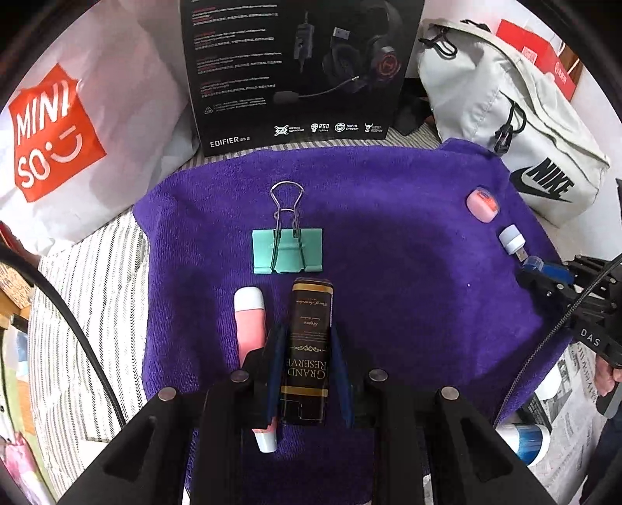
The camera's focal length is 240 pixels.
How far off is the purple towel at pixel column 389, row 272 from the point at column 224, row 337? 11.0 cm.
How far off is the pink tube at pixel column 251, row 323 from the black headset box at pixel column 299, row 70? 20.5 cm.
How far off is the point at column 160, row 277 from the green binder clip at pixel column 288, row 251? 7.4 cm.
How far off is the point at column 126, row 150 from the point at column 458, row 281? 26.5 cm.
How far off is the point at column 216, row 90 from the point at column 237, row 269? 15.6 cm.
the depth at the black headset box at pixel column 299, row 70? 15.3 cm.
